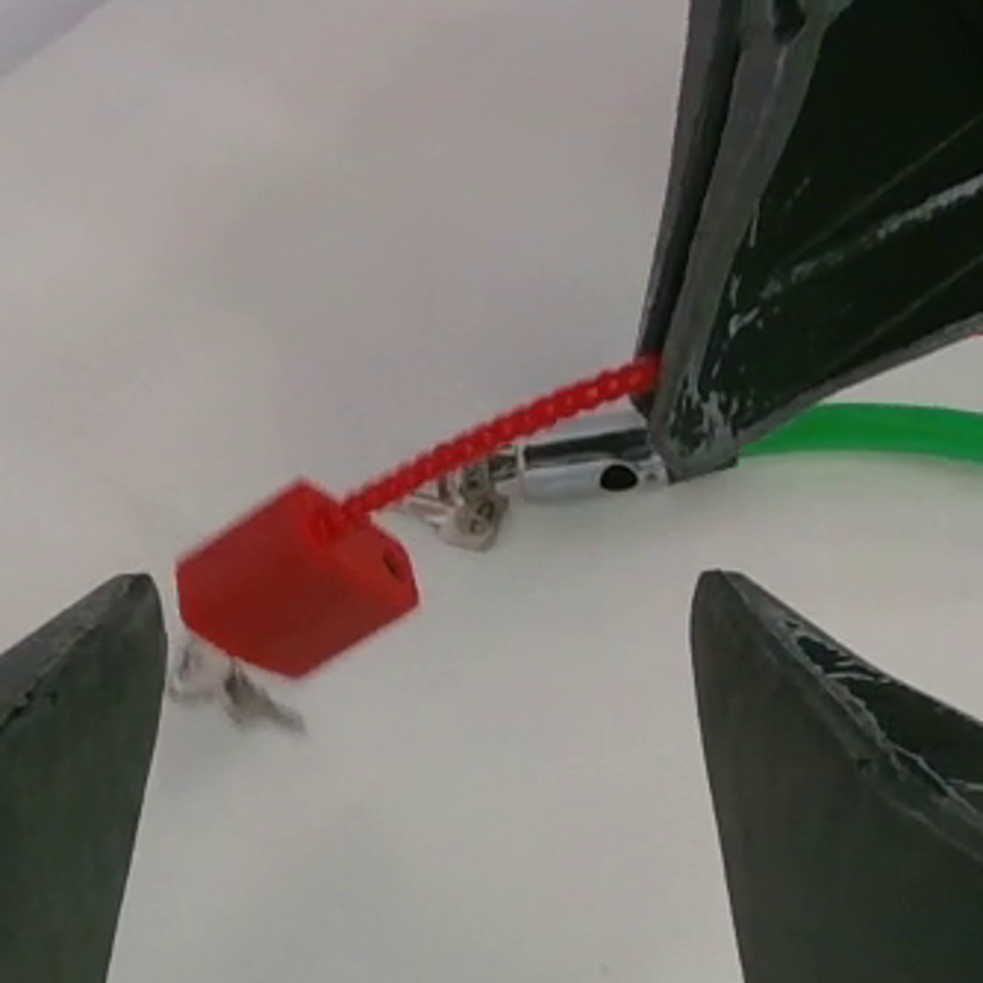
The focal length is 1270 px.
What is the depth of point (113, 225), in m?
0.49
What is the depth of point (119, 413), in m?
0.42
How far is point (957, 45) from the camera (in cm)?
16.7
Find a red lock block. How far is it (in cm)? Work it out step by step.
Position in the image: (295, 584)
Endpoints: (211, 641), (378, 531)
Span in pixels = √((378 − 211)² + (641 − 531)²) = 200 px
Actual span ≈ 3.1 cm
Distance = focal length × actual span ÷ span in pixels = 1270 × 3.1 ÷ 200 = 19.7 cm
